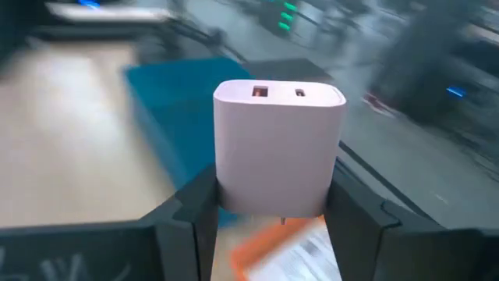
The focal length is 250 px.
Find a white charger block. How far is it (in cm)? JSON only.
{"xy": [279, 116], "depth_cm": 7.6}
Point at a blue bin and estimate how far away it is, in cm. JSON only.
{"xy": [174, 86], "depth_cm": 41.1}
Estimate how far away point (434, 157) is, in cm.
207.8
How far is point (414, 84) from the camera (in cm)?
254.6
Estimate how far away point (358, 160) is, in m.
1.83
